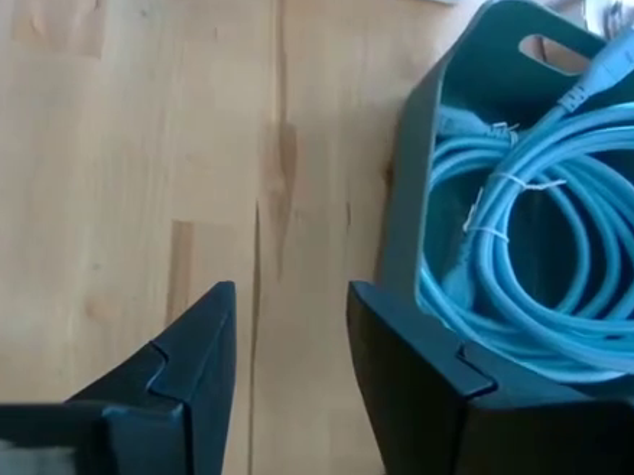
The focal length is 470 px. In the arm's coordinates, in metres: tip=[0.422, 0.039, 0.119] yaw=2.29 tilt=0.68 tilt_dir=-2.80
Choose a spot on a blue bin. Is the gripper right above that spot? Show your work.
Blue bin: at (549, 217)
Going straight down, the gripper lands at: (203, 331)
Offset right in the image ≈ 0.209 m
Offset up in the image ≈ 0.071 m
Image right, in the arm's axes = (cos(yaw), sin(yaw)) = (cos(2.29), sin(2.29)) = (-0.659, 0.752)
Image up, in the arm's axes = (-sin(yaw), cos(yaw)) = (-0.752, -0.659)
Move = offset right × image right + offset up × image up = 0.209 × (-0.659, 0.752) + 0.071 × (-0.752, -0.659) = (-0.191, 0.110) m
Target = tip + move = (0.422, 0.039) + (-0.191, 0.110) = (0.231, 0.149) m
Distance to move = √((-0.191)² + 0.110²) = 0.220 m
Lined up (within 0.02 m)? 0.220 ≥ 0.02, so no
